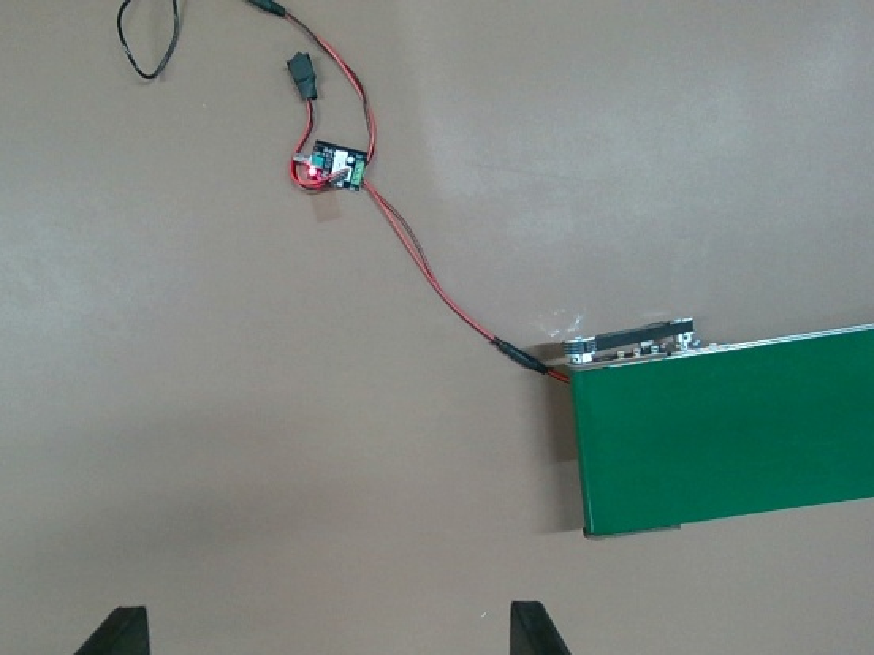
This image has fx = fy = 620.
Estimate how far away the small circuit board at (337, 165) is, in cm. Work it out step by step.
True span ≈ 4.8 cm
Endpoints: (311, 159), (364, 172)
Span in pixels = √((364 − 311)² + (172 − 159)²) = 55 px
Depth = focal length × true span ÷ span in pixels = 620 × 4.8 ÷ 55 = 54.1 cm
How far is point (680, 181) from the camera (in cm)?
55.7
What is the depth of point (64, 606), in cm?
63.8
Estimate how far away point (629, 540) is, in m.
0.613
